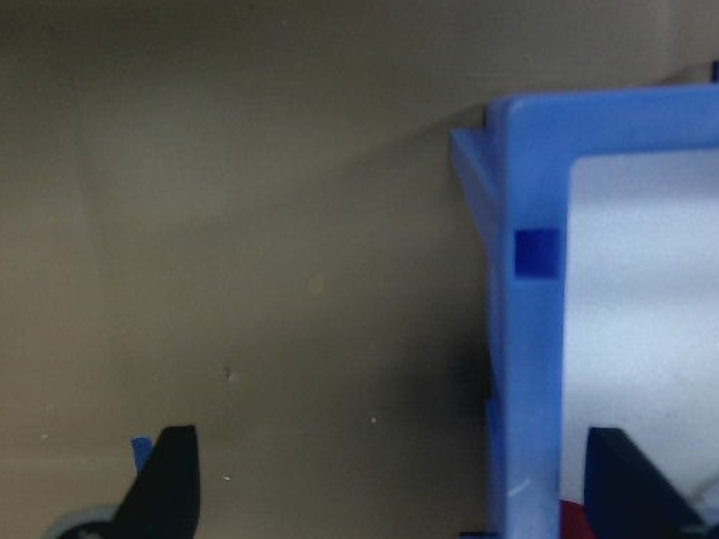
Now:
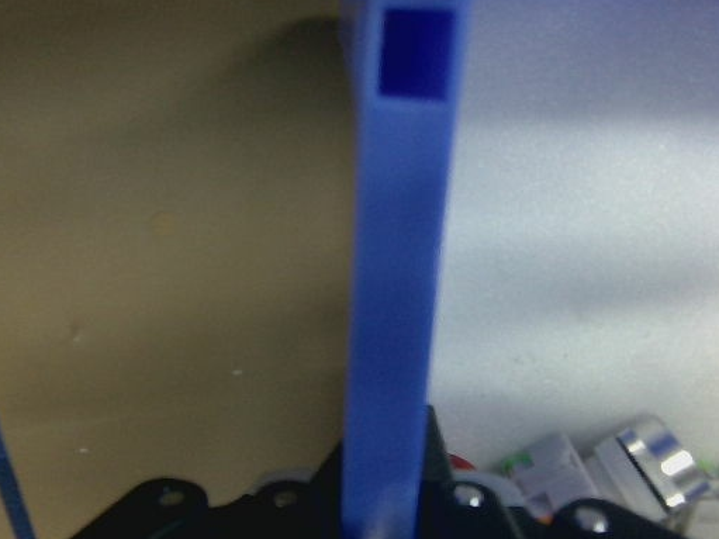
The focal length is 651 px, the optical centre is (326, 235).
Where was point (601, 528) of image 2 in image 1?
on the gripper
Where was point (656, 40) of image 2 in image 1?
out of view
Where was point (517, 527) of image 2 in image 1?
on the gripper
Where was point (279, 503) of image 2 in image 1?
on the gripper
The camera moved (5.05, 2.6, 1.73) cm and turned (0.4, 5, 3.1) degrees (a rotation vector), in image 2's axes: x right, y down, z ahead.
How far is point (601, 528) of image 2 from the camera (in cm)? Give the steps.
Same point in image 1: it moves with the camera, so can't triangulate
Depth by eye ~ 10.2 cm
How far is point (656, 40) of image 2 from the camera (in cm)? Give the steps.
Same point in image 1: out of view, so can't triangulate
Depth by eye ~ 20.4 cm
